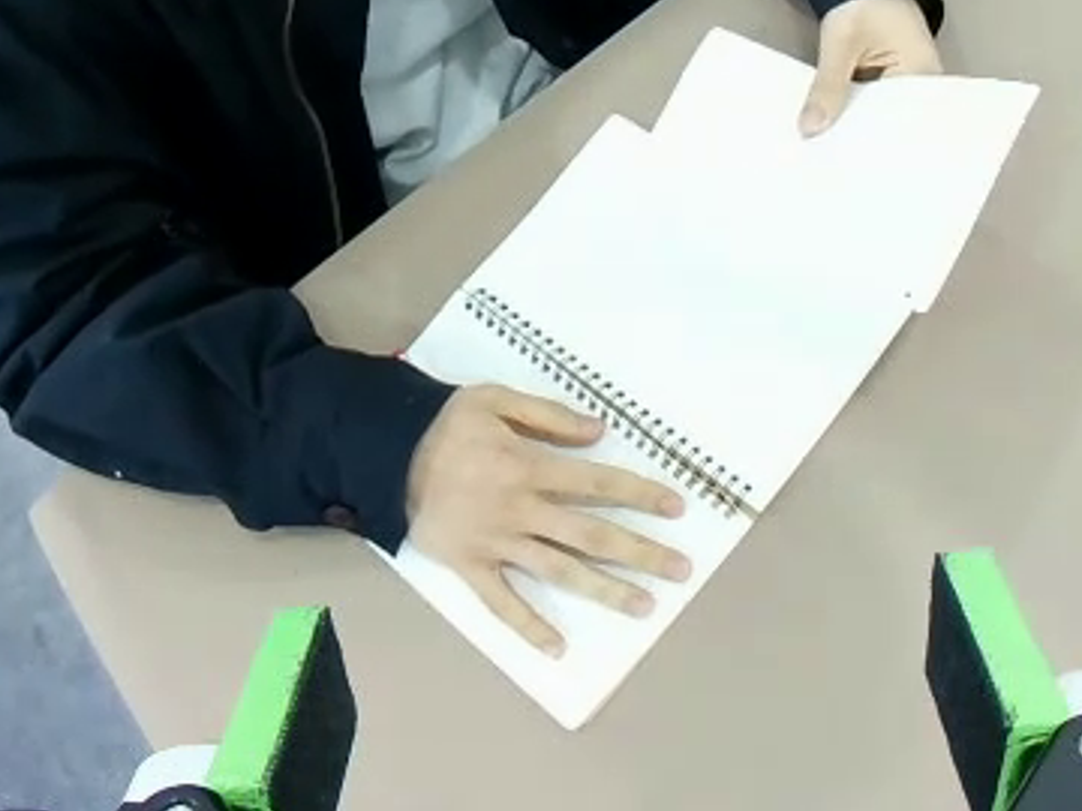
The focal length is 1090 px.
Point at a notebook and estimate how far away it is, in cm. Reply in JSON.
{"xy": [629, 370], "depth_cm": 57.7}
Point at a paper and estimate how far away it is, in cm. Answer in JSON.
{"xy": [876, 154], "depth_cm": 53.6}
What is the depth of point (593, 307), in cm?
59.6
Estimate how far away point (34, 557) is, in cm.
156.1
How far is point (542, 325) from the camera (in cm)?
59.8
